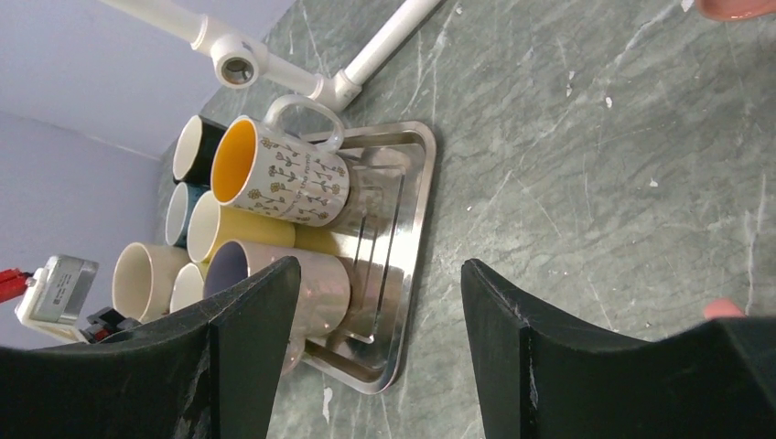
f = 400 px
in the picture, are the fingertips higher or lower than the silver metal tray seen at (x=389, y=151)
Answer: In the picture, the fingertips appear lower than the silver metal tray seen at (x=389, y=151).
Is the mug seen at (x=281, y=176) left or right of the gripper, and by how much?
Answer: 102 mm to the left to line up with the mug seen at (x=281, y=176).
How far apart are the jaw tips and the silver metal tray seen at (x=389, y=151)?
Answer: It's 279 mm.
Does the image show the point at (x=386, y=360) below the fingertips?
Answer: Yes.
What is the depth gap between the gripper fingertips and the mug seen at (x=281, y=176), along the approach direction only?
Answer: 187 mm along the approach axis.
